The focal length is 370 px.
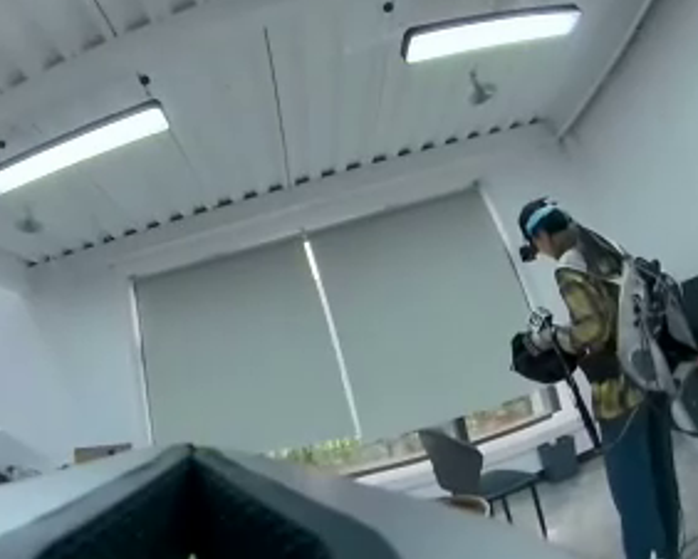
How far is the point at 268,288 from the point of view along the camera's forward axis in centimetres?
351.4

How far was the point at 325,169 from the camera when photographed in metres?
3.44

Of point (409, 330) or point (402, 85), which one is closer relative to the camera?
point (402, 85)

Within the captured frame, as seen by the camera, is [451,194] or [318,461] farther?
[451,194]

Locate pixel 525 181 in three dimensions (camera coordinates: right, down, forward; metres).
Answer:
(1.819, -0.946, 3.890)

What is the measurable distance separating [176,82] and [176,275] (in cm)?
207.5

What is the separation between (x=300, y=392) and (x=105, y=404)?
1.87 meters

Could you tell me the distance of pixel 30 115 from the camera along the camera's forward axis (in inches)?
57.85

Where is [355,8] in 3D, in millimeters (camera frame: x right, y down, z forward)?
(141, -1518, 1930)

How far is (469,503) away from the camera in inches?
73.73

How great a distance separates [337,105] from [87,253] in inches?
111.70

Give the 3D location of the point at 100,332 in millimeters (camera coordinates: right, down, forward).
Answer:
(-2385, 558, 3083)

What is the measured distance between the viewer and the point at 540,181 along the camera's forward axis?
12.757ft

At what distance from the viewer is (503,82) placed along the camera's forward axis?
3111 mm

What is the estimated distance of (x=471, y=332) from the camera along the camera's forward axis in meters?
3.59

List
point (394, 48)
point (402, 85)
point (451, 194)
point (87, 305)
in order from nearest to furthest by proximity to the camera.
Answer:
1. point (394, 48)
2. point (402, 85)
3. point (87, 305)
4. point (451, 194)

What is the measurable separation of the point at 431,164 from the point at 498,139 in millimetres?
821

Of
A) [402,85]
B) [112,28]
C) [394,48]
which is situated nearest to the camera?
[112,28]

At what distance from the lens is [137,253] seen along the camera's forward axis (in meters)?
3.25

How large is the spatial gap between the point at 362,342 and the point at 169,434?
1968 mm

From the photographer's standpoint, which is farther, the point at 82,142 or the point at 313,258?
the point at 313,258

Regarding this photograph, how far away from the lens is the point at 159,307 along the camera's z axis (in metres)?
3.34

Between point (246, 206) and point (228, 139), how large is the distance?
0.95 metres
